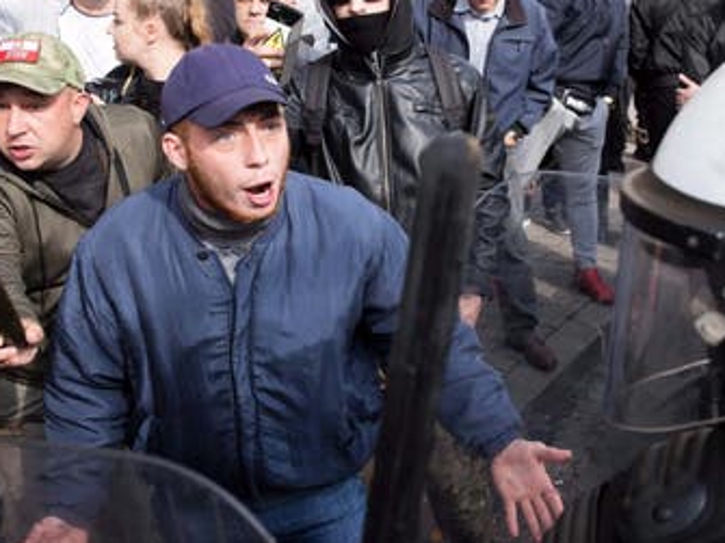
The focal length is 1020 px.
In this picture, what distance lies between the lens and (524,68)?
422 centimetres

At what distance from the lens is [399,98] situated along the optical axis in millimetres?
3052

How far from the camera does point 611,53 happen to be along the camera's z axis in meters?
5.05

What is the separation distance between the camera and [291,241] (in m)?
1.91

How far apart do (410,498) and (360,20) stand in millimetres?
2525

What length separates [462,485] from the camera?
57.8 inches

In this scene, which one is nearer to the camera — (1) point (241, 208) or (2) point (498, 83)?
(1) point (241, 208)

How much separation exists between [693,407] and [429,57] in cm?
218

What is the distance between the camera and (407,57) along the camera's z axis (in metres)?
3.11

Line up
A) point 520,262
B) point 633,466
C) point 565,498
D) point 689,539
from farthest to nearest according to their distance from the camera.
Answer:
point 520,262
point 565,498
point 633,466
point 689,539

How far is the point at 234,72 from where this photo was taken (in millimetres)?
1948

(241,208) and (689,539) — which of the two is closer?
(689,539)

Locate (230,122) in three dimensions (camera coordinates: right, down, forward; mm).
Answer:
(-247, -281, 1935)

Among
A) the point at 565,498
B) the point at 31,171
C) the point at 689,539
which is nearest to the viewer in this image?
the point at 689,539

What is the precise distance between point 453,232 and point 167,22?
279 centimetres

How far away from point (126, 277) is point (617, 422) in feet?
3.38

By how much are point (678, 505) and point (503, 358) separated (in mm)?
776

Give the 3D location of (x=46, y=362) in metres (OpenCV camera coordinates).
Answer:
(-0.69, 0.20, 2.29)

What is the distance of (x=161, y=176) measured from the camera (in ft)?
8.58

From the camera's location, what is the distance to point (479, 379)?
63.6 inches

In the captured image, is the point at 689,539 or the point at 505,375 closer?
the point at 689,539

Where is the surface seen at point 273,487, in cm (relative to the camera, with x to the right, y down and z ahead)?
(-16, 41, 195)

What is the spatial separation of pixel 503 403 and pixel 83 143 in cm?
133
